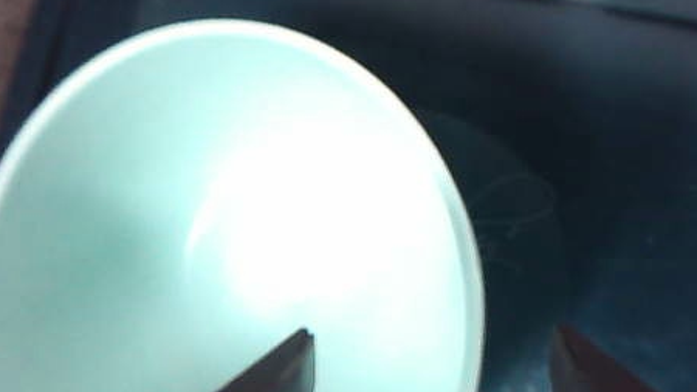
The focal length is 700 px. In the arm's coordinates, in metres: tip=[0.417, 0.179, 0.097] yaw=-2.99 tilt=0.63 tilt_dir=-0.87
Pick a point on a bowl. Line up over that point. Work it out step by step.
Bowl: at (222, 188)
Going straight down, the gripper lands at: (456, 345)
Error right in the picture ≈ -0.079 m
Error up in the picture ≈ 0.037 m
Picture right, in the arm's axes = (cos(yaw), sin(yaw)) = (cos(-2.99), sin(-2.99)) = (-0.989, -0.151)
Picture up, in the arm's axes = (-sin(yaw), cos(yaw)) = (0.151, -0.989)
Move = error right × picture right + error up × picture up = -0.079 × (-0.989, -0.151) + 0.037 × (0.151, -0.989) = (0.084, -0.025) m
Target = tip + move = (0.417, 0.179) + (0.084, -0.025) = (0.501, 0.154) m
Distance to move = √(0.084² + (-0.025)²) = 0.088 m
Already lined up (within 0.02 m)? 0.088 ≥ 0.02, so no
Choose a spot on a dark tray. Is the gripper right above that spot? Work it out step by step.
Dark tray: at (680, 154)
Going straight down, the gripper lands at: (456, 345)
Error right in the picture ≈ 0.041 m
Error up in the picture ≈ 0.044 m
Picture right, in the arm's axes = (cos(yaw), sin(yaw)) = (cos(-2.99), sin(-2.99)) = (-0.989, -0.151)
Picture up, in the arm's axes = (-sin(yaw), cos(yaw)) = (0.151, -0.989)
Move = error right × picture right + error up × picture up = 0.041 × (-0.989, -0.151) + 0.044 × (0.151, -0.989) = (-0.034, -0.050) m
Target = tip + move = (0.417, 0.179) + (-0.034, -0.050) = (0.383, 0.129) m
Distance to move = √((-0.034)² + (-0.050)²) = 0.060 m
Lined up (within 0.02 m)? 0.060 ≥ 0.02, so no
